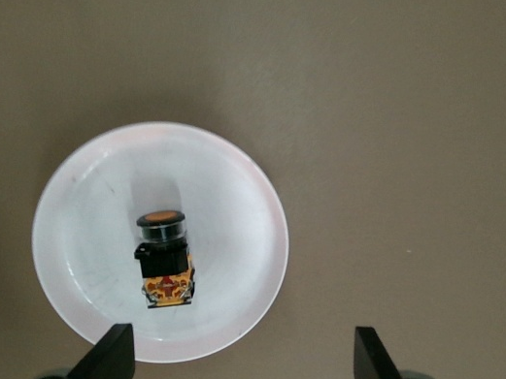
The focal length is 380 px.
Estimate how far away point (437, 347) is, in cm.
34.0
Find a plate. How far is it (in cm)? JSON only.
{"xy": [236, 227], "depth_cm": 29.5}
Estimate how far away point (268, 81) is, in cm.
28.3
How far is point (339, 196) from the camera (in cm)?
30.5
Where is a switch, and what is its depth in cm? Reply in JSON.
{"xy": [163, 256], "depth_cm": 26.7}
